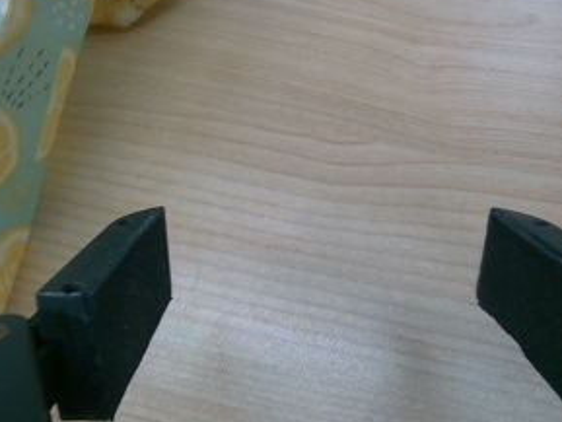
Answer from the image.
Q1. What's the camera depth reading for pixel (65, 370), in inches?
A1. 2.6 inches, roughly.

Q2. Estimate depth: pixel (267, 401). [inches]
A2. About 4.7 inches from the camera.

Q3. In this image, is pixel (397, 139) over 3 inches away from the camera? Answer yes or no.
A3. Yes.

Q4. Of pixel (69, 251) and pixel (302, 78), which lies nearer to the camera?
A4. The closer one is pixel (69, 251).

Q5. How far is pixel (135, 154) from where the picture was taken, in inches?
A5. It's about 6.4 inches away.

Q6. So how far is pixel (65, 370) from pixel (397, 139), in inches?
A6. It comes to 5.4 inches.

